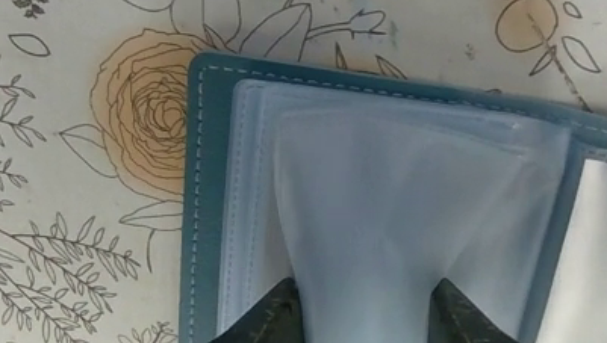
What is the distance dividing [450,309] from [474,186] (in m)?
0.027

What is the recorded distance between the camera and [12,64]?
0.517ft

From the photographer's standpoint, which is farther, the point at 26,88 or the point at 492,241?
the point at 26,88

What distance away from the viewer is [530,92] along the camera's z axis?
13.8 centimetres

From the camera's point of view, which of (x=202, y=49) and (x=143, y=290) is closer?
(x=202, y=49)

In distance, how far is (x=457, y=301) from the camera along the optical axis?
12.4 centimetres

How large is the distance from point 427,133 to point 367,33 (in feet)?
0.084

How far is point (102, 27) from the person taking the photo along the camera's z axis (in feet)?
0.494

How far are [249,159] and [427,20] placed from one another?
0.049 m

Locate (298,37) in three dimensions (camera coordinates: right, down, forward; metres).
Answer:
(-0.001, -0.029, 0.143)

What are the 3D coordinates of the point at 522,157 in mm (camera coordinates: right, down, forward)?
(45, -3, 131)

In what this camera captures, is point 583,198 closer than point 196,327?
Yes

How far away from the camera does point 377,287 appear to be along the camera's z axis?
0.145 meters

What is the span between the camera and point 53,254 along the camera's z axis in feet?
0.566

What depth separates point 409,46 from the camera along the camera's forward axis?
0.457 feet

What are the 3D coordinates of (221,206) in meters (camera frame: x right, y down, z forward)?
(-0.019, 0.008, 0.156)

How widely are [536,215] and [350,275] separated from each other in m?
0.043

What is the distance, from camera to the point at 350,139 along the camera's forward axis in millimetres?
135

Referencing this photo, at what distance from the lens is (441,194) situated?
0.135 metres

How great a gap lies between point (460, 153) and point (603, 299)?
48 millimetres

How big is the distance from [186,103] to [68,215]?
0.044 meters
